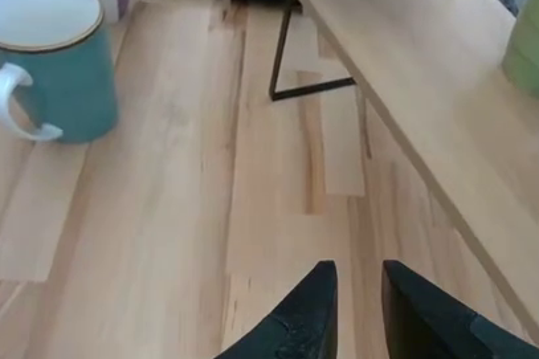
Distance from the fingertips to the green mug @ (32, 12): 14.1 inches.
